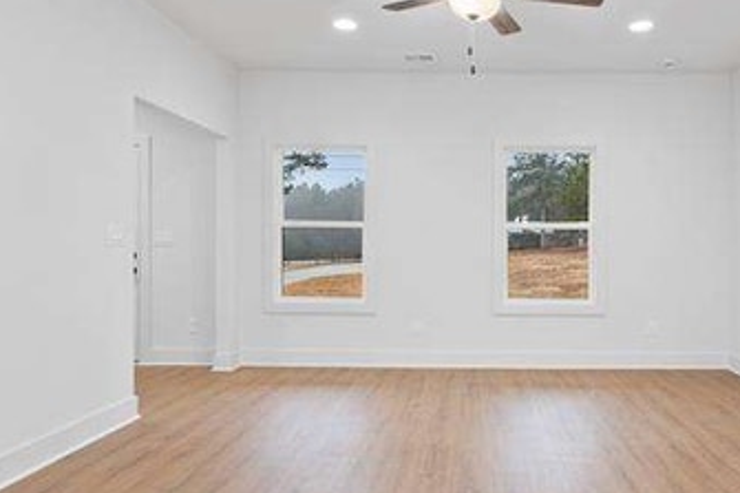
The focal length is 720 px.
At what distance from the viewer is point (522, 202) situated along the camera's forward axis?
7.03 m

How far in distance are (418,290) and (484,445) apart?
3075 millimetres

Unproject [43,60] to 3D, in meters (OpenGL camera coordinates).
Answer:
(-1.65, 0.94, -4.07)

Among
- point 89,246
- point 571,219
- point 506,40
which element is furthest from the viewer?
point 571,219

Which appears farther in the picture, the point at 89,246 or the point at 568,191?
the point at 568,191

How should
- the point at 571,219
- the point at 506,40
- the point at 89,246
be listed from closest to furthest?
the point at 89,246 → the point at 506,40 → the point at 571,219

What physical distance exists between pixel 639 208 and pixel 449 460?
4017mm

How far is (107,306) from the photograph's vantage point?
4.65 metres

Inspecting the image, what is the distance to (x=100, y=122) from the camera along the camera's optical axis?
4624 mm

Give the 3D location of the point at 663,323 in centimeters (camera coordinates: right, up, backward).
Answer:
(285, -74, -661)

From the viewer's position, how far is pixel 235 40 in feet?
20.3

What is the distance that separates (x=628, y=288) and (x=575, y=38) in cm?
244

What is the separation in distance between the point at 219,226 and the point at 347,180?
1.30 metres

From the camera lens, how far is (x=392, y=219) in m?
7.05

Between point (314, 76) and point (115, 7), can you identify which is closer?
point (115, 7)

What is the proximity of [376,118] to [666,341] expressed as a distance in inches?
139

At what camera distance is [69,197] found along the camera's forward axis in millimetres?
4287

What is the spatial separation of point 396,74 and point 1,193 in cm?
414

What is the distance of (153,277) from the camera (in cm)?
743

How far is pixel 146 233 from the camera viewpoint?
24.5 feet

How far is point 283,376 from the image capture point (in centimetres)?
653

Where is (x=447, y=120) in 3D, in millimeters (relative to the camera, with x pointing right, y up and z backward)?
(771, 1206, -7013)

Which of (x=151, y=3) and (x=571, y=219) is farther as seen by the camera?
(x=571, y=219)
